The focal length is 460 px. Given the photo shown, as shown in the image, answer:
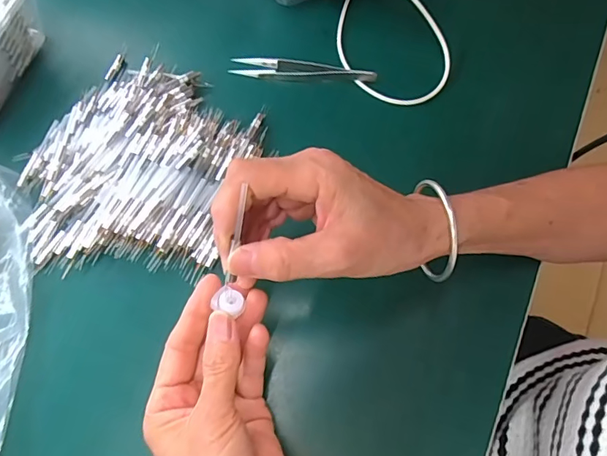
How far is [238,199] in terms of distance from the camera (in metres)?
0.229

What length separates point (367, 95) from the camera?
402mm

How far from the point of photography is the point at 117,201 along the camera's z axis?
33.5 centimetres

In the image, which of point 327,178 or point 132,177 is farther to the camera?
point 132,177

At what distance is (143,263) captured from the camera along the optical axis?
330 mm

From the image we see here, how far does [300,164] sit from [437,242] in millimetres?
93

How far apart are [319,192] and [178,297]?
153 millimetres

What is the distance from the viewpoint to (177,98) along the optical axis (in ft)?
1.250

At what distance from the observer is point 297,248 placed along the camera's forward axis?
0.233 metres

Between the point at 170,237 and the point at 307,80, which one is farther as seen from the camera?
the point at 307,80

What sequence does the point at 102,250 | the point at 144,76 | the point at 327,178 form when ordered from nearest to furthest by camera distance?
the point at 327,178 → the point at 102,250 → the point at 144,76

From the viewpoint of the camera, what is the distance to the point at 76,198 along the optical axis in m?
0.339

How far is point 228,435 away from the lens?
228 millimetres

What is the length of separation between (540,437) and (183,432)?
241 millimetres

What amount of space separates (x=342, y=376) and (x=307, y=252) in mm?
121

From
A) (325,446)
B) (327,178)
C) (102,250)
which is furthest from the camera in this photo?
(102,250)

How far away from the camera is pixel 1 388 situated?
0.293 m

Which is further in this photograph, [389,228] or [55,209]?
[55,209]

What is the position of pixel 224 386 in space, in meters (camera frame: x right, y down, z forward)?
(-0.041, 0.082, 0.241)

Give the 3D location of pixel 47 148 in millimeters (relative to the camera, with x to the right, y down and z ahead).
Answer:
(-200, -62, 360)

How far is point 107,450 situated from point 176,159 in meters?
0.198

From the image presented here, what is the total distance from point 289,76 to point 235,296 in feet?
0.720

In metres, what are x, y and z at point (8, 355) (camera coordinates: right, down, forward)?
(-0.194, 0.083, 0.306)
